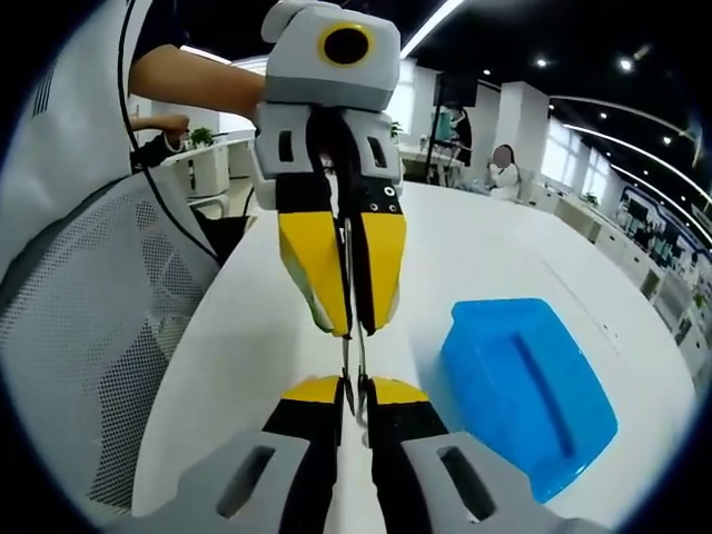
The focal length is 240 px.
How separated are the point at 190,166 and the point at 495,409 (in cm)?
400.7

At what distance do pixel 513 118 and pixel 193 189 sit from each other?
529.0cm

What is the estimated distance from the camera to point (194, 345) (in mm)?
170

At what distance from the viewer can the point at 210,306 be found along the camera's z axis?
0.212 meters

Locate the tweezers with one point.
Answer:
[362, 354]

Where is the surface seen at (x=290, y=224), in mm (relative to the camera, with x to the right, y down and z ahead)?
(-25, -18, 83)

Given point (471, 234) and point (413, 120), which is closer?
point (471, 234)

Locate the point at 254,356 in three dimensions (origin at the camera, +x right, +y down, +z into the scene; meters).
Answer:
(-0.086, 0.070, 0.174)

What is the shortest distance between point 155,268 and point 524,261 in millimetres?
562

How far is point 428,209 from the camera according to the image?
1.723ft

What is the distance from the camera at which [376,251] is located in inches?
3.50

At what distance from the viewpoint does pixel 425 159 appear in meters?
1.976

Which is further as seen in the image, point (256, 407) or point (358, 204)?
point (256, 407)

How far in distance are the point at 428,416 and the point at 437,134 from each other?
204.0cm

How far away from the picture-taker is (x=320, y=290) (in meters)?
0.080

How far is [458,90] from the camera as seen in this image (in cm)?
129.7

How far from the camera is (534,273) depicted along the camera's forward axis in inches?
13.21

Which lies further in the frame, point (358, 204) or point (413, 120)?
point (413, 120)
